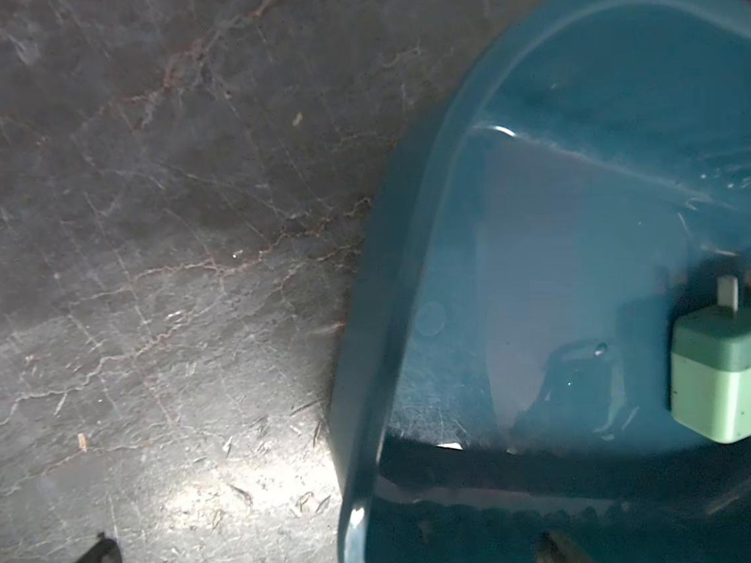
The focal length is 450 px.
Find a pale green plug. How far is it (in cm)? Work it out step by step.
Pixel: (740, 344)
Endpoints: (737, 440), (742, 301)
Apparent size = √((742 - 737)² + (440 - 301)²) = 139 px
Actual size ≈ 5.3 cm
Distance from the camera = focal length · actual size / apparent size = 450 · 5.3 / 139 = 17.2 cm
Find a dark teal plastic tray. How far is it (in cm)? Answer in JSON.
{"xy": [660, 142], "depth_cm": 15.5}
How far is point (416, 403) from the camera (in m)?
0.17
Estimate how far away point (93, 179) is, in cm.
13.0
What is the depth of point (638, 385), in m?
0.19
